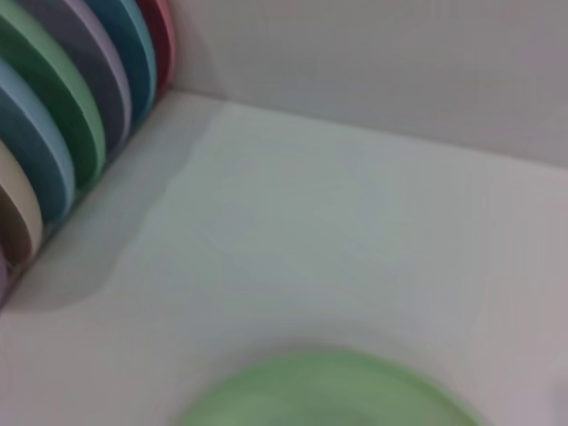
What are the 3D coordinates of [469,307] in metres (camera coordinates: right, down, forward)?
(0.116, 0.060, 0.348)

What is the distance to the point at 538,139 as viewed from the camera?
0.40m

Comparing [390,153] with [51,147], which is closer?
[51,147]

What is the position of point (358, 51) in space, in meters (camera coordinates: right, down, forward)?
(0.050, -0.119, 0.397)

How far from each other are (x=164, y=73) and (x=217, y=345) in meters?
0.23

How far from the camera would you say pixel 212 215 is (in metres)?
0.43

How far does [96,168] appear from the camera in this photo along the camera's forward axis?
0.39 m

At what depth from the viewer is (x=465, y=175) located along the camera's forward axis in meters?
0.42

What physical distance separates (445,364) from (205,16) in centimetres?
30.0

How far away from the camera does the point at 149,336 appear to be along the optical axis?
36.6 cm

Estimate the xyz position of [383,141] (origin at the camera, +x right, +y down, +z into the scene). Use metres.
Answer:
(0.079, -0.061, 0.453)

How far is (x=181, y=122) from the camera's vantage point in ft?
1.66

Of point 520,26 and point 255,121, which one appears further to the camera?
point 255,121

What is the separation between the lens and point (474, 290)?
13.96 inches

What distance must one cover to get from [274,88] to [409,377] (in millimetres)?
261

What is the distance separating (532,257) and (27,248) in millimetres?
323

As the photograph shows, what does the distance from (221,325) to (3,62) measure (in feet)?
0.67

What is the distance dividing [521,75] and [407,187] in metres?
0.11

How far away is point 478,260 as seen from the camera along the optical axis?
368mm

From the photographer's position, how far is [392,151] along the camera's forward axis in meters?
0.44
